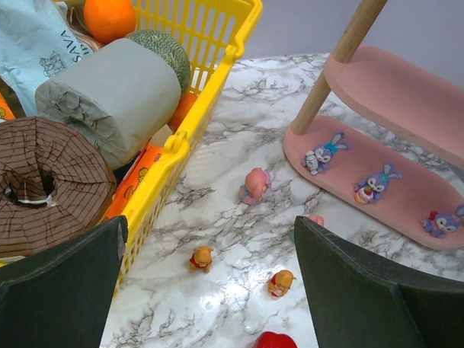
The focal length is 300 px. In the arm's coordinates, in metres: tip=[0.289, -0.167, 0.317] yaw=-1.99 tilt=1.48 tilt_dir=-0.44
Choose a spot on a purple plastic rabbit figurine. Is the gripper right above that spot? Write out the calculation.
Purple plastic rabbit figurine: pixel (368, 189)
Going straight down, the gripper lands at: (170, 327)
Offset right in the image ≈ 0.314 m
Offset up in the image ≈ 0.217 m
Image right, in the arm's axes = (cos(yaw), sin(yaw)) = (cos(-1.99), sin(-1.99)) = (-0.407, -0.913)
Image up, in the arm's axes = (-sin(yaw), cos(yaw)) = (0.913, -0.407)
Move = offset right · image right + offset up · image up = 0.314 · (-0.407, -0.913) + 0.217 · (0.913, -0.407) = (0.070, -0.375) m
New position = tip + move = (0.289, -0.167) + (0.070, -0.375) = (0.359, -0.542) m
Distance to move = √(0.070² + (-0.375)²) = 0.381 m
Lined up (within 0.02 m)? 0.381 ≥ 0.02, so no
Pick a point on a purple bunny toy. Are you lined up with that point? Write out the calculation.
Purple bunny toy: pixel (315, 160)
Going straight down, the gripper lands at: (170, 327)
Offset right in the image ≈ 0.224 m
Offset up in the image ≈ 0.266 m
Image right, in the arm's axes = (cos(yaw), sin(yaw)) = (cos(-1.99), sin(-1.99)) = (-0.407, -0.913)
Image up, in the arm's axes = (-sin(yaw), cos(yaw)) = (0.913, -0.407)
Move = offset right · image right + offset up · image up = 0.224 · (-0.407, -0.913) + 0.266 · (0.913, -0.407) = (0.152, -0.313) m
New position = tip + move = (0.289, -0.167) + (0.152, -0.313) = (0.441, -0.480) m
Distance to move = √(0.152² + (-0.313)²) = 0.348 m
Lined up (within 0.02 m)? 0.348 ≥ 0.02, so no
